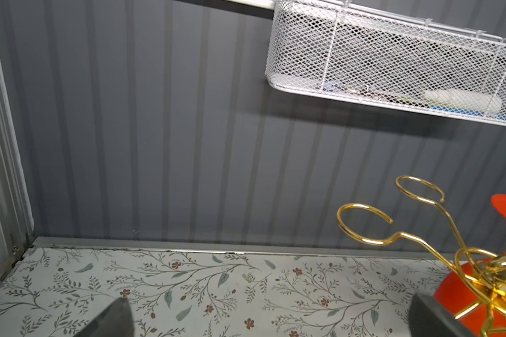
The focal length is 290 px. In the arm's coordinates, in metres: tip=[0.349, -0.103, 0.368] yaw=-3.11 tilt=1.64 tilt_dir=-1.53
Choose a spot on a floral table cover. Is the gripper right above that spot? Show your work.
Floral table cover: pixel (255, 328)
Going straight down, the gripper lands: below the picture
Gap right in the picture ≈ 0.034 m
Gap up in the picture ≈ 0.258 m
Picture right, in the arm's axes = (cos(yaw), sin(yaw)) = (cos(-3.11), sin(-3.11)) = (-1.000, -0.032)
Picture up, in the arm's axes = (-sin(yaw), cos(yaw)) = (0.032, -1.000)
Move = gap right * picture right + gap up * picture up = 0.034 * (-1.000, -0.032) + 0.258 * (0.032, -1.000) = (-0.026, -0.259) m
Target = tip + move = (0.349, -0.103) + (-0.026, -0.259) = (0.323, -0.362) m
Distance to move = sqrt((-0.026)^2 + (-0.259)^2) = 0.260 m
Lined up (within 0.02 m)? 0.260 >= 0.02, so no
